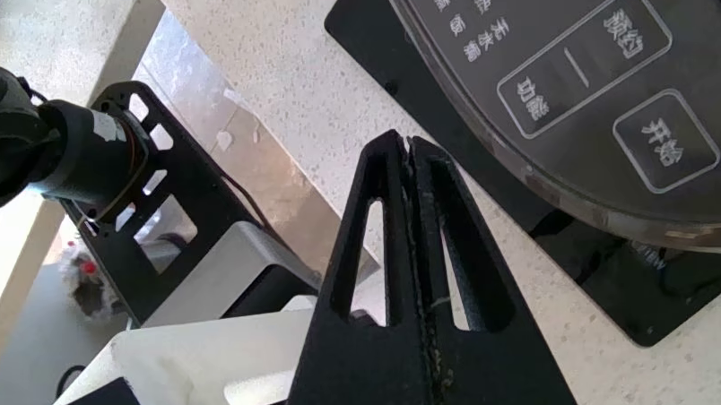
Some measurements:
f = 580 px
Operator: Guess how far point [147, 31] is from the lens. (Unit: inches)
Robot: Close to 24.0 in.
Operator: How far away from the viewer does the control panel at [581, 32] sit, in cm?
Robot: The camera is 15.9 cm from the control panel at [581, 32].
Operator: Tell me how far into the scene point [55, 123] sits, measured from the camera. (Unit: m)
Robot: The camera is 0.505 m from point [55, 123].
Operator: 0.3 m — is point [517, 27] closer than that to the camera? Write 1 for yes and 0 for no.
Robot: 1
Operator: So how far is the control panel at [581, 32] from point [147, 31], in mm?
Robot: About 554 mm apart.
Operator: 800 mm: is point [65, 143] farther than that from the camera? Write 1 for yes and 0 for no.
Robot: 0
